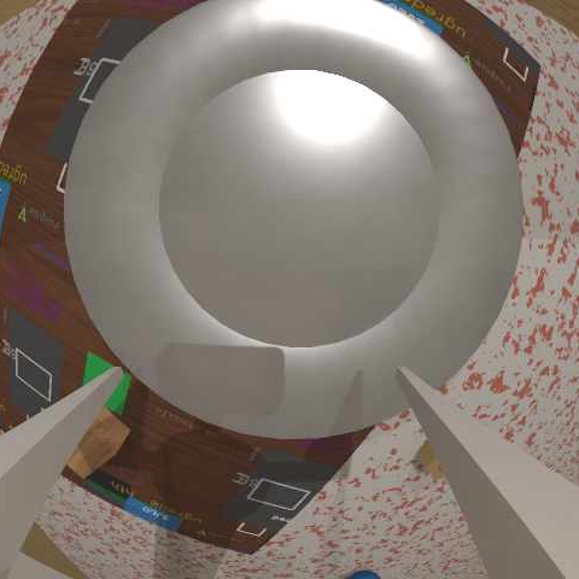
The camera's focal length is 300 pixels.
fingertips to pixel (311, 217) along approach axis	3.9 cm
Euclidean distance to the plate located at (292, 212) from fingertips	6.8 cm
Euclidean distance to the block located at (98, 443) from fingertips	11.4 cm
